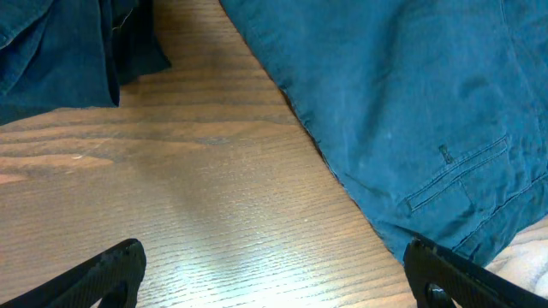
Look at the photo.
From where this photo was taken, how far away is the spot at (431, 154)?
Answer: Looks like 28.9 cm.
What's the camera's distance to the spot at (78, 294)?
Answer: Its depth is about 6.5 cm.
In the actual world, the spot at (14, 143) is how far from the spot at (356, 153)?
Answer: That's roughly 28.2 cm.
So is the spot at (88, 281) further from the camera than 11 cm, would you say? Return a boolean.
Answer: False
